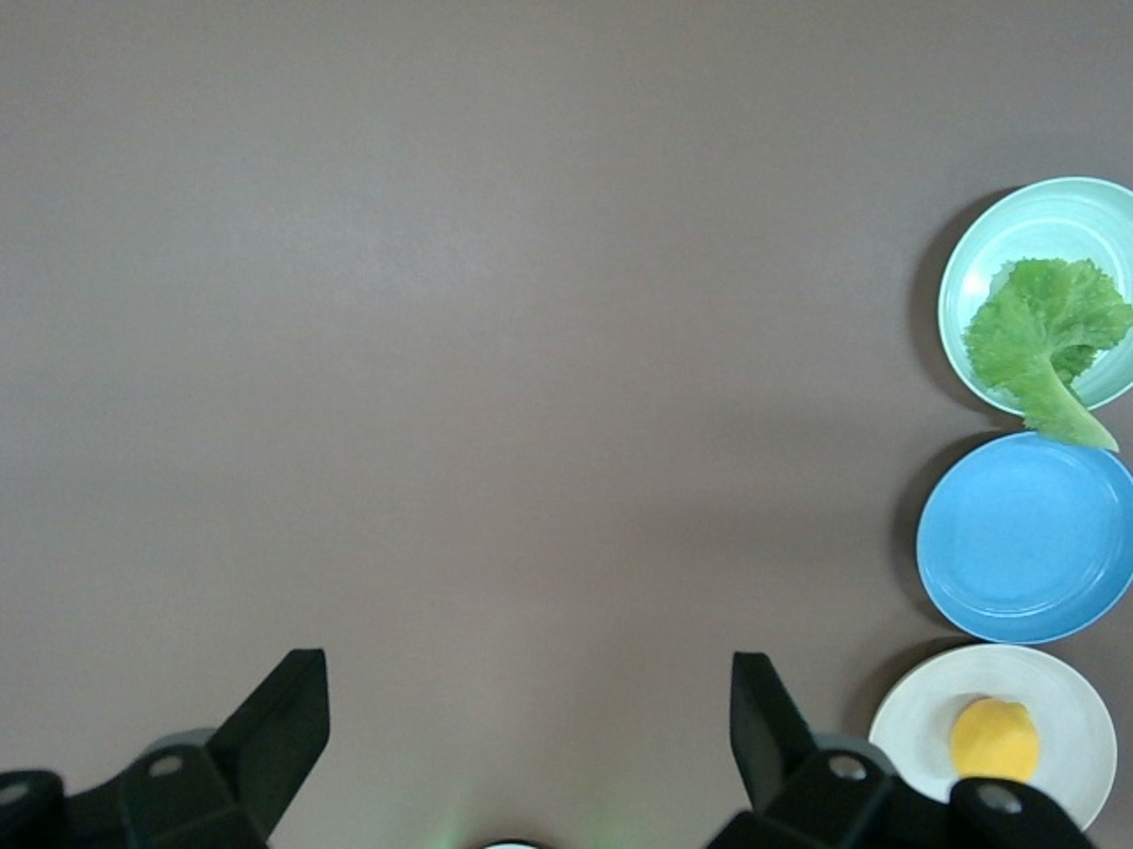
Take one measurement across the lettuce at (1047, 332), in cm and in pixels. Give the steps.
Real size: about 14.3 cm
Endpoints: (1035, 429), (1057, 261)
Size in the image = sqrt((1057 - 1035)^2 + (429 - 261)^2) = 169 px
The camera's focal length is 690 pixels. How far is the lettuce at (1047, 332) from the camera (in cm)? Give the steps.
Distance from the camera = focal length * real size / size in the image = 690 * 14.3 / 169 = 58.4 cm
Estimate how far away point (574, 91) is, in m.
0.579
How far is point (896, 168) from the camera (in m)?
0.582
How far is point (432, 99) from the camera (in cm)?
58.5
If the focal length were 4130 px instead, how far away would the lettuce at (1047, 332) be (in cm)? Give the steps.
Distance from the camera = focal length * real size / size in the image = 4130 * 14.3 / 169 = 349.5 cm
